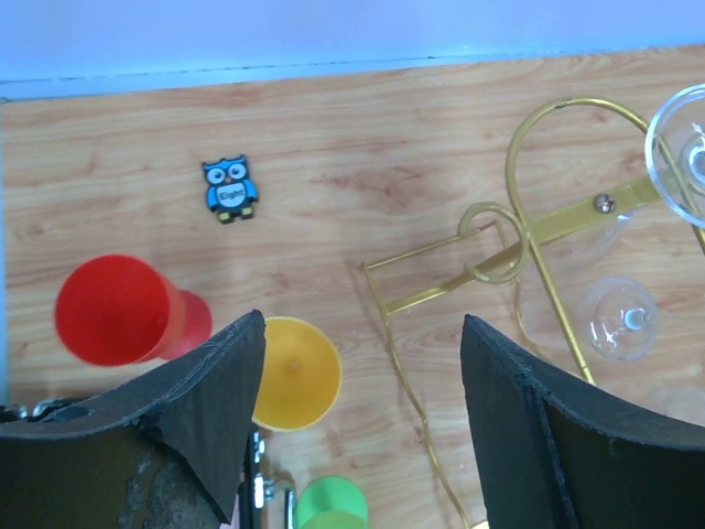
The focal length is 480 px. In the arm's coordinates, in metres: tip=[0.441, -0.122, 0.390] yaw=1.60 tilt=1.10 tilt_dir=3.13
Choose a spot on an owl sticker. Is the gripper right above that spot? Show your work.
Owl sticker: at (231, 192)
Spot straight below the gripper: (340, 352)
Offset right in the picture ≈ -0.117 m
Offset up in the picture ≈ 0.175 m
Picture right, in the arm's axes = (cos(yaw), sin(yaw)) = (cos(1.60), sin(1.60)) = (-0.029, 1.000)
Picture up, in the arm's axes = (-sin(yaw), cos(yaw)) = (-1.000, -0.029)
Move = offset right * picture right + offset up * picture up = -0.117 * (-0.029, 1.000) + 0.175 * (-1.000, -0.029) = (-0.172, -0.122) m
New position = tip + move = (0.441, -0.122) + (-0.172, -0.122) = (0.269, -0.244) m
Length of the move = sqrt((-0.172)^2 + (-0.122)^2) = 0.211 m
Lined up (within 0.02 m)? 0.211 >= 0.02, so no
